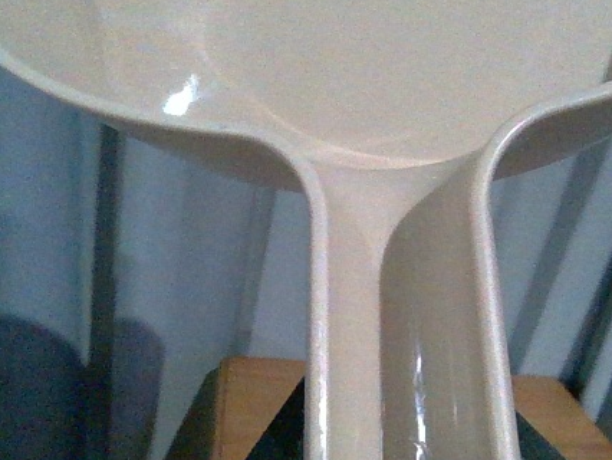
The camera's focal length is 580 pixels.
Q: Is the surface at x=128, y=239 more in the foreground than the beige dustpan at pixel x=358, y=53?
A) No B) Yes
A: A)
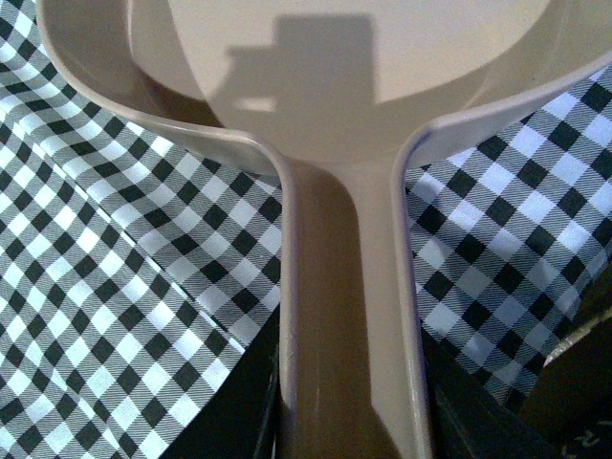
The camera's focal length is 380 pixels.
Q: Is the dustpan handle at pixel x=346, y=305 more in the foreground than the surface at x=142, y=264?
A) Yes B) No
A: A)
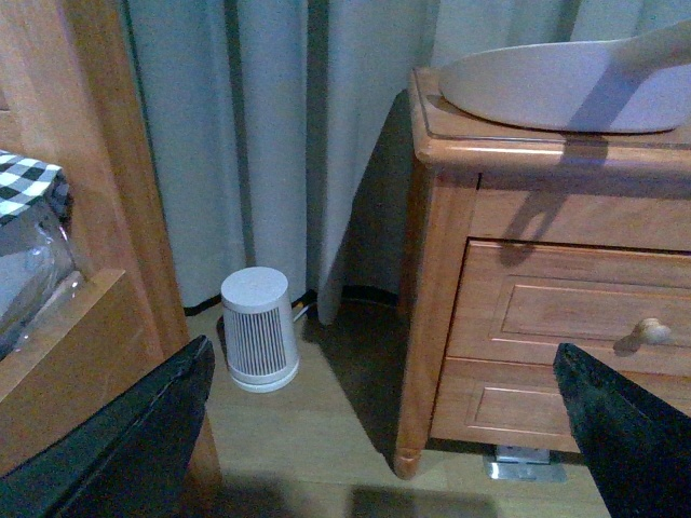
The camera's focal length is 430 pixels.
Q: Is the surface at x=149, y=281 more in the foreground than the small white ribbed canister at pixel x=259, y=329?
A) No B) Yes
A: B)
